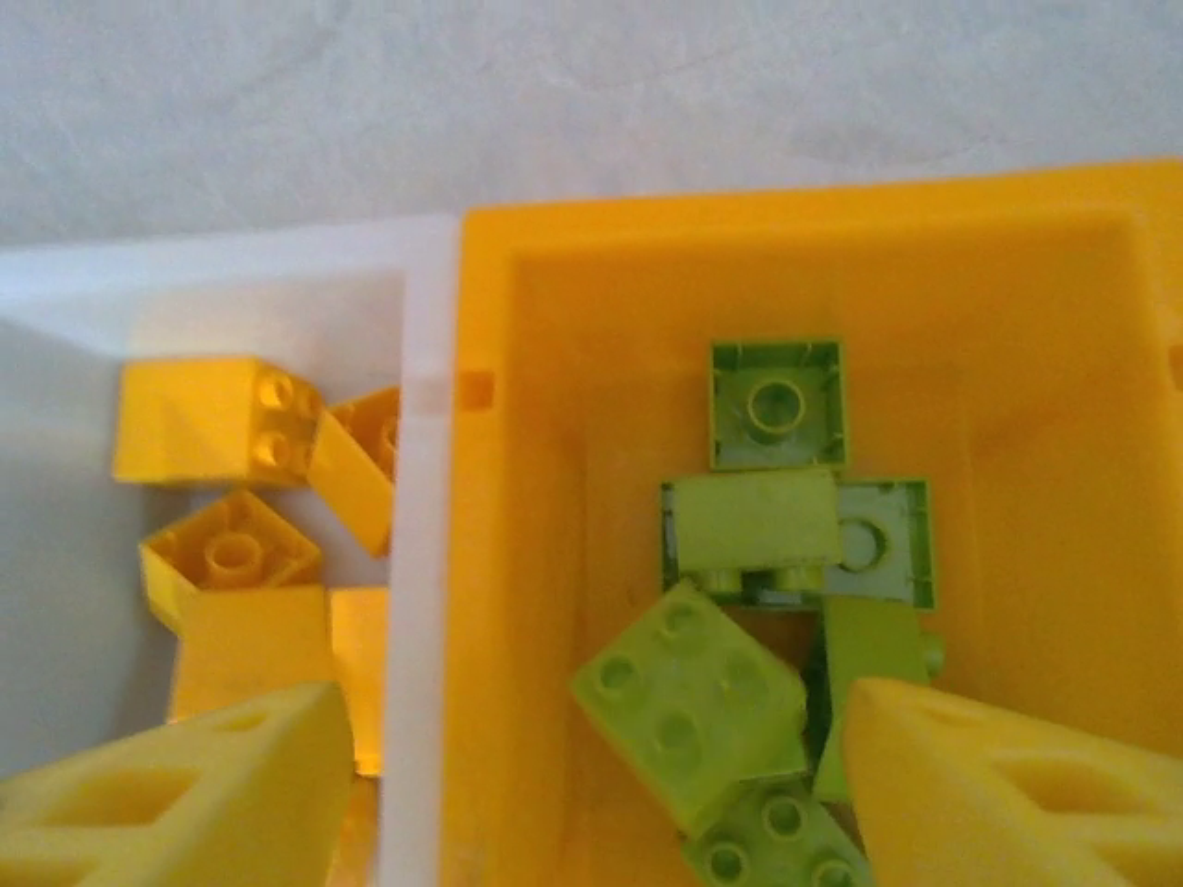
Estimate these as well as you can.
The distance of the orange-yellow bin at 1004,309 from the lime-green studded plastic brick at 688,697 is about 95 millimeters.
